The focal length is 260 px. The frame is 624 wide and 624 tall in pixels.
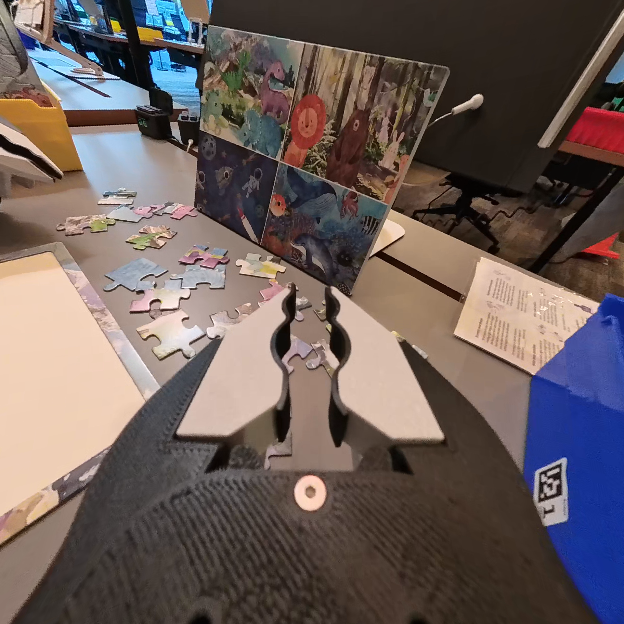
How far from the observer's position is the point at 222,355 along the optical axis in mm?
87

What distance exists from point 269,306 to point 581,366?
0.781 feet

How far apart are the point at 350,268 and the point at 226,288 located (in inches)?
5.79

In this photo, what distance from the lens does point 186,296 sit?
0.287 metres

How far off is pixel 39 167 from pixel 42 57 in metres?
1.494

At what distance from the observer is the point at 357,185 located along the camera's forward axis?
27.9cm

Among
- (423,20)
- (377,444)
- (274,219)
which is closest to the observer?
(377,444)

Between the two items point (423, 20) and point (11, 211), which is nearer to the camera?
point (423, 20)

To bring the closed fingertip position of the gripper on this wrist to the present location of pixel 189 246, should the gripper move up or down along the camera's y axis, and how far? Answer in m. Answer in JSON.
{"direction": "up", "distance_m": 0.074}

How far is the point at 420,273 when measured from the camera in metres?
0.381

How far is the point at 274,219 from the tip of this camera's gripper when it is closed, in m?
0.230

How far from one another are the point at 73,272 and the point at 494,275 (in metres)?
0.554

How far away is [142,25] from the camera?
148.83 inches

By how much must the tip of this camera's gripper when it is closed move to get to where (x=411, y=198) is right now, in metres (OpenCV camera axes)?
(0.972, -1.091, 2.394)

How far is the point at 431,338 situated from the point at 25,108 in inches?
25.46

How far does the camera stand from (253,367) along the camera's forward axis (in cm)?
8.3

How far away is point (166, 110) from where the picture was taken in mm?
646

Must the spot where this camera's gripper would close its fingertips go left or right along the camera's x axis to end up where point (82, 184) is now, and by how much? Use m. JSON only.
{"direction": "left", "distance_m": 0.383}

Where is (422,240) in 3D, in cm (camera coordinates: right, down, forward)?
(19.2, -12.3, 45.2)

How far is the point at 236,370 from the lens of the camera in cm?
8.2

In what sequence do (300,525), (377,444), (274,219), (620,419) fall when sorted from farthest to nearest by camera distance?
(274,219), (620,419), (377,444), (300,525)

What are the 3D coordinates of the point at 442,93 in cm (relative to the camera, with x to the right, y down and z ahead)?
(12.2, -20.4, 24.5)

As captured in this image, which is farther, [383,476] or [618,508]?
[618,508]

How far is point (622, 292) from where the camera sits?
1.782 m

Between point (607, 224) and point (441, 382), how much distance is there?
211.8cm

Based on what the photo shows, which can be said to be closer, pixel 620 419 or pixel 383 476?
pixel 383 476

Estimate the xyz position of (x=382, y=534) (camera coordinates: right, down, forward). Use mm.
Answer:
(12, 38, 45)
